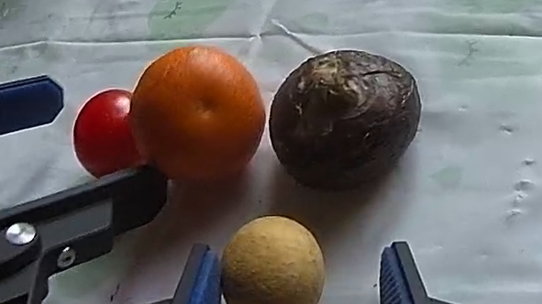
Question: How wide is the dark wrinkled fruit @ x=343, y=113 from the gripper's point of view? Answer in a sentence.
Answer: Measured across, the dark wrinkled fruit @ x=343, y=113 comes to 40 mm.

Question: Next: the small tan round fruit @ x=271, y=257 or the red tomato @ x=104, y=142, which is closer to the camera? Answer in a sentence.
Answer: Between the small tan round fruit @ x=271, y=257 and the red tomato @ x=104, y=142, the one closer to the camera is the small tan round fruit.

